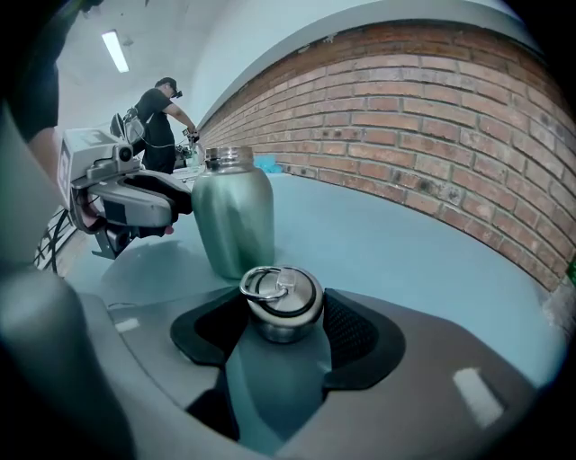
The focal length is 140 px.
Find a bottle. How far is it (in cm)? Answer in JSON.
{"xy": [232, 220], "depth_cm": 9.5}
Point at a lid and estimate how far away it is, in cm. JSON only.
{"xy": [282, 301], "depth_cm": 7.1}
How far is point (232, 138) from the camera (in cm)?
111.1
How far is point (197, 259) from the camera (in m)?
0.15
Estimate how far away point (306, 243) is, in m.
0.19
